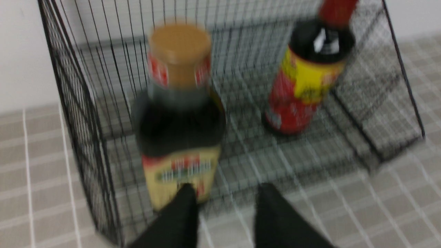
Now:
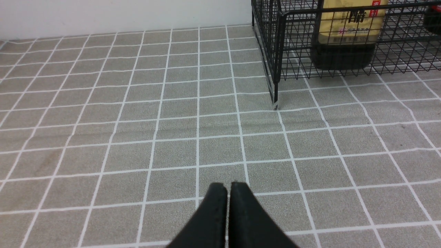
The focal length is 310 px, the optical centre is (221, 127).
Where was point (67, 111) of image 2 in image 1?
out of view
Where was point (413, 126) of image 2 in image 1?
out of view
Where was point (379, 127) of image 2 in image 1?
out of view
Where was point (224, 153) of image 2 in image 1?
out of view
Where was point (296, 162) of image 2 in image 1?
out of view
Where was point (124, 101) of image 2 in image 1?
out of view
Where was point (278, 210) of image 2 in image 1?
out of view
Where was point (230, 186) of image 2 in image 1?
on the gripper
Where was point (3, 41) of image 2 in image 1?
out of view
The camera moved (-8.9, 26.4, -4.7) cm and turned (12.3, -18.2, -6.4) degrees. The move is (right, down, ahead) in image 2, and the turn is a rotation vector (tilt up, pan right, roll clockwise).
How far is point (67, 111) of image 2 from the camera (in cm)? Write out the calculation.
Same point in image 1: out of view, so can't triangulate
Estimated depth ≈ 39.6 cm
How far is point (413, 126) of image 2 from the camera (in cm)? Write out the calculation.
Same point in image 1: out of view, so can't triangulate
Estimated depth ≈ 34.3 cm
